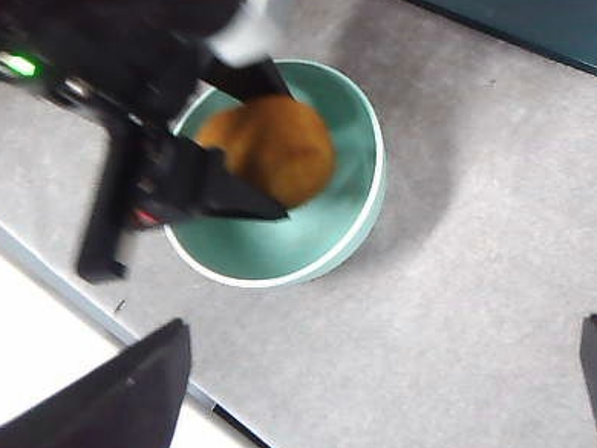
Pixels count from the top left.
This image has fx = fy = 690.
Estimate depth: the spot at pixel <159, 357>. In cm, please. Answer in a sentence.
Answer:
Along the camera's viewing axis, the spot at pixel <159, 357> is 11.3 centimeters out.
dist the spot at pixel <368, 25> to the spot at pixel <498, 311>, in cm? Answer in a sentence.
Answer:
The distance separating the spot at pixel <368, 25> and the spot at pixel <498, 311> is roughly 18.9 centimeters.
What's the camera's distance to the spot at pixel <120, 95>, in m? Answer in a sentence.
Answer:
The camera sees the spot at pixel <120, 95> at a depth of 0.253 meters.
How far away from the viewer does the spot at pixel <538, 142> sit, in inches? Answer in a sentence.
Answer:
The spot at pixel <538, 142> has a depth from the camera of 13.7 inches.
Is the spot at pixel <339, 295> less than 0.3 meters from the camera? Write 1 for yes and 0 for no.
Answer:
0
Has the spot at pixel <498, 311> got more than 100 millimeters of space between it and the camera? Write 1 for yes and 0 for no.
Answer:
1
